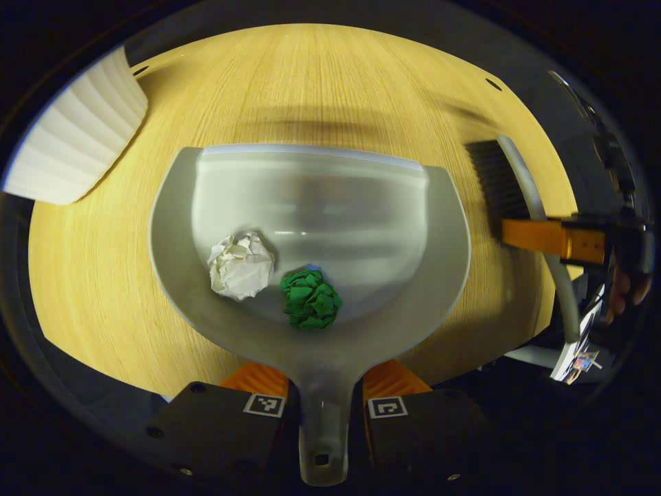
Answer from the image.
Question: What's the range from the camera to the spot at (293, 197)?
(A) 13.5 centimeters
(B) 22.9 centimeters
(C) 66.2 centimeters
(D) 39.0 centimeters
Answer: (A) 13.5 centimeters

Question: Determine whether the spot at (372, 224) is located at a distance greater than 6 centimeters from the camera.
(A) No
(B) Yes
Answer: (B) Yes

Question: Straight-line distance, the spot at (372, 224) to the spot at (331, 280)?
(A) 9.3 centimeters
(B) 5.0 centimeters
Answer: (B) 5.0 centimeters

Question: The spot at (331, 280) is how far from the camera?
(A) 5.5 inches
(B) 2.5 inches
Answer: (A) 5.5 inches

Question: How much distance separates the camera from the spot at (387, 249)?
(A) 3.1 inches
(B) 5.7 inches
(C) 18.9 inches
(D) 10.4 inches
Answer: (B) 5.7 inches

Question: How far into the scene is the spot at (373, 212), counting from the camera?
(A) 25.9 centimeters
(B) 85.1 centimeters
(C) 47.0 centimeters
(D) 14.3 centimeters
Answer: (D) 14.3 centimeters

